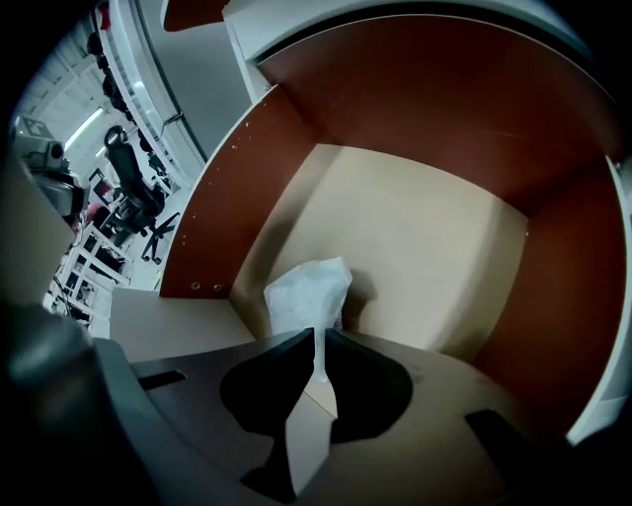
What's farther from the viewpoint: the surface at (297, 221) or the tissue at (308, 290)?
The surface at (297, 221).
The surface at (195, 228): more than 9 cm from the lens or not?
Yes.
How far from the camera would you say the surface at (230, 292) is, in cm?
Around 21.1 cm.
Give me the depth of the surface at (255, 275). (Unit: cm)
Around 19.7 cm.
